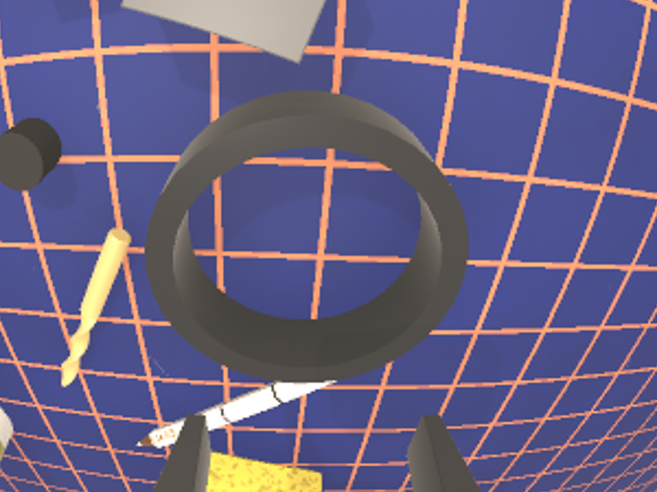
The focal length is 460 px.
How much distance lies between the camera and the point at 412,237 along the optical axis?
0.501ft

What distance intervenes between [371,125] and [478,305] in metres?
0.096

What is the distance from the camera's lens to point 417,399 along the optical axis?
0.660 ft

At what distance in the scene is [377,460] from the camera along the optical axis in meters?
0.230

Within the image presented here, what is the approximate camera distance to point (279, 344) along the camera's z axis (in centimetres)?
15.6

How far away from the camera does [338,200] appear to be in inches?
5.63

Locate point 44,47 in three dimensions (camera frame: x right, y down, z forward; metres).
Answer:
(-0.080, -0.059, 0.106)

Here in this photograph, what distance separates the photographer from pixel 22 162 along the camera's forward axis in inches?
4.37

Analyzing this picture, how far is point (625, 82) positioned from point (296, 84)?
0.109 m

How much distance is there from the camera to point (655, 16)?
0.114 m

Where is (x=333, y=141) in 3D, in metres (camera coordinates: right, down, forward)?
(0.002, -0.025, 0.107)

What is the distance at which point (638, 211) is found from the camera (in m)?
0.155

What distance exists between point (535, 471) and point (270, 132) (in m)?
0.279
